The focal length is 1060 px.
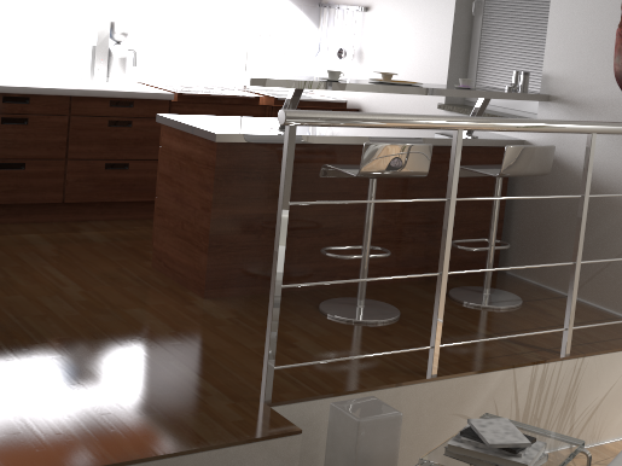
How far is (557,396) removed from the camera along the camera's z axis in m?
4.67

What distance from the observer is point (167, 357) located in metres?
4.27

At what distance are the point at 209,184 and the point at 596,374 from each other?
1990 millimetres

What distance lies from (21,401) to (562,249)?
3.10 meters

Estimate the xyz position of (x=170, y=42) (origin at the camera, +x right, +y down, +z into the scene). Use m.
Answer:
(-0.94, -1.29, 7.21)

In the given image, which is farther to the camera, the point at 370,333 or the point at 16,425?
the point at 370,333

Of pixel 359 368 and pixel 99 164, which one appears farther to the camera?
pixel 99 164

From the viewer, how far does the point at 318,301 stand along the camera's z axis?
5228 mm

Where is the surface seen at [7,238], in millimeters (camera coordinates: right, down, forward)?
(-1628, 17, 5981)

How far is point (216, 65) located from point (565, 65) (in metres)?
2.73

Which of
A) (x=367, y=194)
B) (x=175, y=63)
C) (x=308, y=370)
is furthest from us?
(x=175, y=63)

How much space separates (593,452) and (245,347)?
1666 mm

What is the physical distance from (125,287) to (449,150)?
1838mm

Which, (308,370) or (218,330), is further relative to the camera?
(218,330)

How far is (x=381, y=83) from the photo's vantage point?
523cm

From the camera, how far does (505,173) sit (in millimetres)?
5142

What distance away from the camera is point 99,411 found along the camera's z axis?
3702 millimetres

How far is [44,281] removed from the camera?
5.19 m

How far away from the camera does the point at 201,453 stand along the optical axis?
3.47 metres

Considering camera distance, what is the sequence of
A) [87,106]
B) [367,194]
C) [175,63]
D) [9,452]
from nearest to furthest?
[9,452] → [367,194] → [87,106] → [175,63]

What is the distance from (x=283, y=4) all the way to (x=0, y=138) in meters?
2.37

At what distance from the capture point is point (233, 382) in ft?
13.3

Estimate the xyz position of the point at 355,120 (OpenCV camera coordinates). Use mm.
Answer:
(160, -406, 3791)
